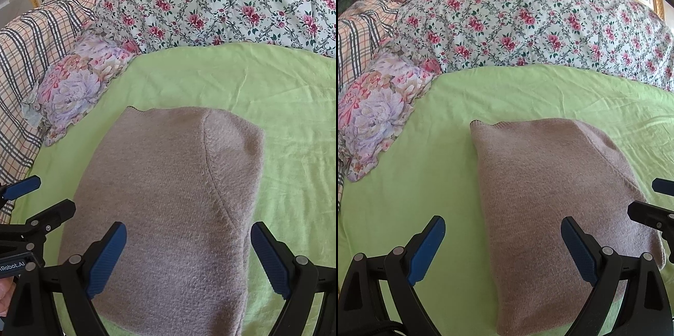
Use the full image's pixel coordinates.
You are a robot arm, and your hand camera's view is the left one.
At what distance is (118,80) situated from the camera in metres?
0.492

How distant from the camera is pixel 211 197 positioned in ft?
0.501

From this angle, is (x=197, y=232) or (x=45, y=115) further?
(x=45, y=115)

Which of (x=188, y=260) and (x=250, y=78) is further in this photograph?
(x=250, y=78)

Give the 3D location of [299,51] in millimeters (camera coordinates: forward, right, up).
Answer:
(249, 287, 277)

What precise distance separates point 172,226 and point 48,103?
1.791 feet

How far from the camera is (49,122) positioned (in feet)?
1.549

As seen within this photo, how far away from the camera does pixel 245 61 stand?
311 millimetres

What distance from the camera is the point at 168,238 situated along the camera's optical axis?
0.474 feet

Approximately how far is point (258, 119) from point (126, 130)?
207 millimetres

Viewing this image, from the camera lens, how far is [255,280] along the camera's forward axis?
0.131 m

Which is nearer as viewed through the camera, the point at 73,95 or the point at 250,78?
the point at 250,78

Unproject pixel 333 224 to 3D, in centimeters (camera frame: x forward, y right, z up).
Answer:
(12.1, 18.0, -6.1)

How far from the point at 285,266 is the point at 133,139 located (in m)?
0.223

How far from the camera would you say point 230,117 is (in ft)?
0.709

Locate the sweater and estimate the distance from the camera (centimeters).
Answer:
(175, 201), 15.9 centimeters

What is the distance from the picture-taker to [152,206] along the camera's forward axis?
0.530 feet

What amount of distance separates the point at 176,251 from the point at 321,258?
0.151m
